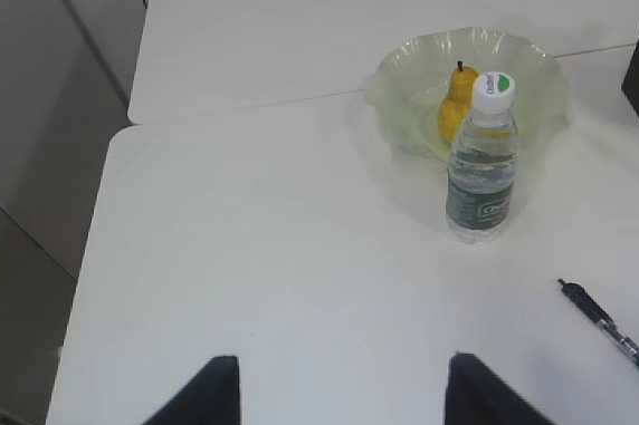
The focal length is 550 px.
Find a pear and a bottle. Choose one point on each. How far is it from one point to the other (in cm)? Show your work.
Pear: at (456, 105), depth ≈ 59.2 cm
Bottle: at (485, 147), depth ≈ 45.6 cm
Offset in the image plane ≈ 7.1 cm
Depth offset = 59.2 - 45.6 = 13.6 cm
Total distance = √(offset in the image plane² + depth offset²) = √(7.1² + 13.6²) = 15.3 cm
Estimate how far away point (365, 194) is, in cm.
61.4
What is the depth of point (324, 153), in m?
0.66
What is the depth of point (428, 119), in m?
0.67
